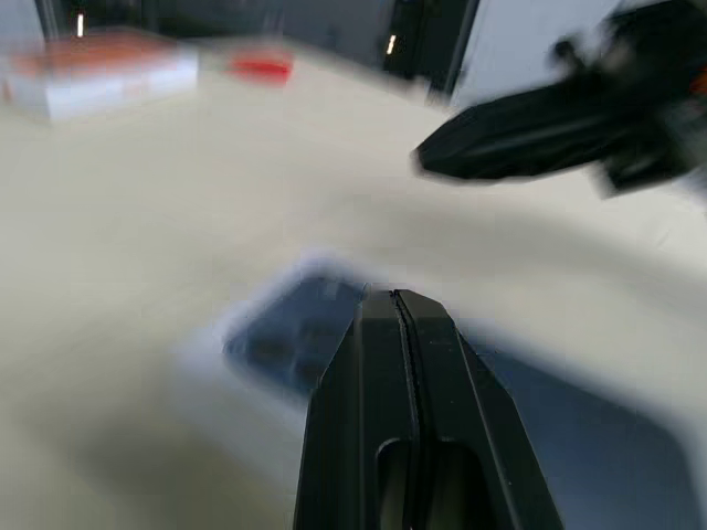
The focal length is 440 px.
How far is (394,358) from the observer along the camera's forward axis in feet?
0.219

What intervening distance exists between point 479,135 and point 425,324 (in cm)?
10.9

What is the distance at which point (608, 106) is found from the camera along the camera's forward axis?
15.1 centimetres

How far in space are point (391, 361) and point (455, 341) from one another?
12 mm

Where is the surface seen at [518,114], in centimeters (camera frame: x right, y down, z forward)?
(6.1, -5.7, 16.1)

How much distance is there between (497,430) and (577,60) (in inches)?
6.54

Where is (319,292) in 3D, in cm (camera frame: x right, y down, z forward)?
(-1.8, 1.3, 22.9)

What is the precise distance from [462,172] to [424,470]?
0.129 m

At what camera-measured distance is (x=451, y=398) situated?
6.1 cm

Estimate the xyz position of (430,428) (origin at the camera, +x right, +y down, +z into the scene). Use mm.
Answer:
(10, 22, 58)

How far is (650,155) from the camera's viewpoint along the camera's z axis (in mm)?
160

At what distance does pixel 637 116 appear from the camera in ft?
0.489

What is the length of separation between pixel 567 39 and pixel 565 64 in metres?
0.026

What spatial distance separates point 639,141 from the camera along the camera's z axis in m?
0.156

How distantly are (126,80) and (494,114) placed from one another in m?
0.405

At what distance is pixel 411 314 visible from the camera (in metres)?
0.077

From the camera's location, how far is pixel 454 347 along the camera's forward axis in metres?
0.070

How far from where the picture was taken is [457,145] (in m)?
0.162
